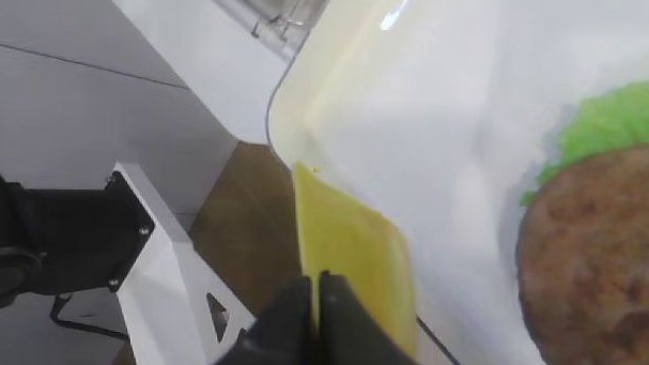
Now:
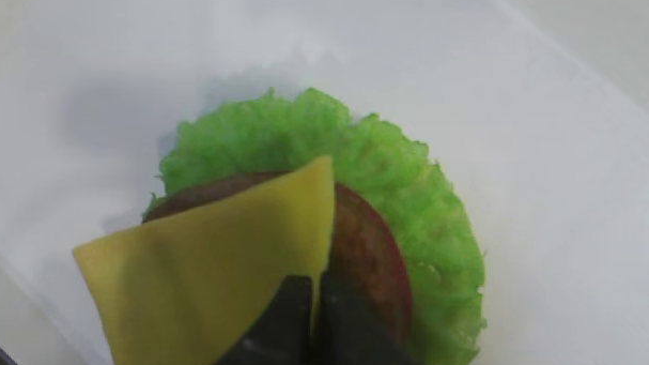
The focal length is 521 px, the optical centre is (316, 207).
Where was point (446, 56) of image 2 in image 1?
out of view
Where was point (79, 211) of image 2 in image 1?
[451, 177]
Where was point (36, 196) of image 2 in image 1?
[414, 163]
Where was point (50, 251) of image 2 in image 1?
[421, 207]
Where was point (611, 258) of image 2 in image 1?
out of view
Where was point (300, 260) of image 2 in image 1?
out of view
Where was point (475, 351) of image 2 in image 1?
out of view
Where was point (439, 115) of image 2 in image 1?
out of view
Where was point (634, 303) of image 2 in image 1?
out of view
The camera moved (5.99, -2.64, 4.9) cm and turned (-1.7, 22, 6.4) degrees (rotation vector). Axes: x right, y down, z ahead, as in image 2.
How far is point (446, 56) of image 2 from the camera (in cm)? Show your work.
Match in image 1: out of view, so can't triangulate
Depth by eye ≈ 17.2 cm
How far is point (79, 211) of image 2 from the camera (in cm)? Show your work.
Match in image 1: (451, 177)
Lens distortion: small
Without the rotation = (451, 177) rotated by (1.7, -22, -6.4) degrees = (243, 159)
Disparity in x = 243 - 79 = 164 px
Pixels from centre = 243 - 316 = -73 px
Depth = (focal length · move right - pixels from centre · move ahead) / disparity = (521 · 5.99 - (-73) · 4.9) / 164 = (3120.79 - (-357.7)) / 164 = 3478.49 / 164 = 21.2 cm
